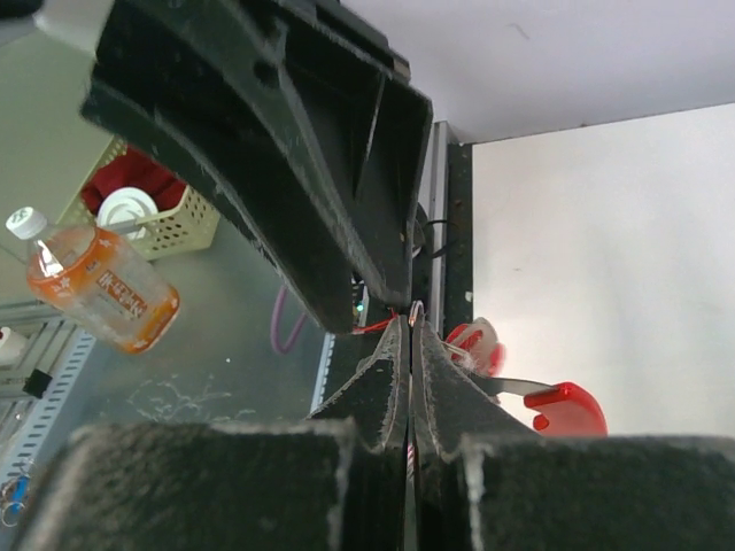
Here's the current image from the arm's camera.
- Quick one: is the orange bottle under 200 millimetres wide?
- Yes
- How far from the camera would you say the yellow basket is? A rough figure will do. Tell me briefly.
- 666 millimetres from the camera.
